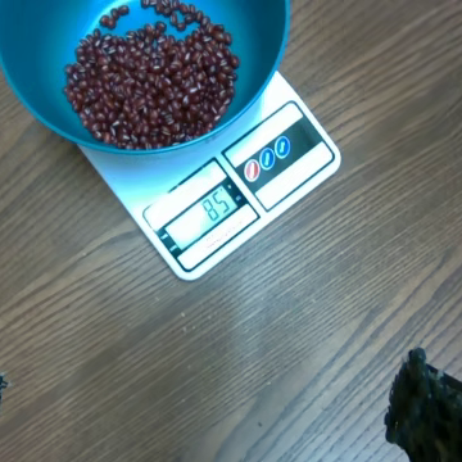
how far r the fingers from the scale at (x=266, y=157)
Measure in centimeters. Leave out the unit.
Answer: 23.4
